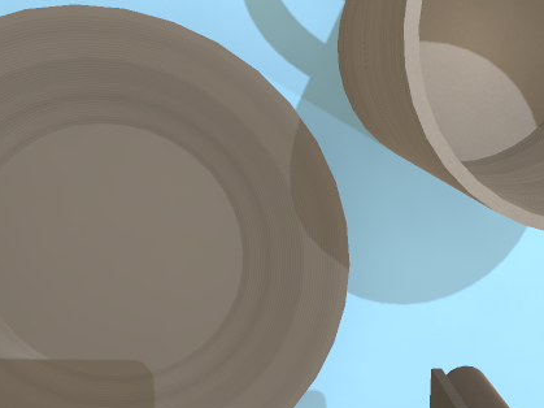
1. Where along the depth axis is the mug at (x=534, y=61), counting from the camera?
20.9 centimetres, roughly.
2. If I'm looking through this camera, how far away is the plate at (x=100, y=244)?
Looks like 21.8 centimetres.
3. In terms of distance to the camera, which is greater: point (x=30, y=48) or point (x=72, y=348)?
The more distant is point (x=72, y=348).
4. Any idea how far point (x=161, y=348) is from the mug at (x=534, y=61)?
17.0 centimetres or so.
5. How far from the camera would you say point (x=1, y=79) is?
Close to 19.5 centimetres.
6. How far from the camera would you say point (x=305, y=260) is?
It's roughly 21.1 centimetres from the lens.
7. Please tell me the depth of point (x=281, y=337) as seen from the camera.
That's 21.8 centimetres.
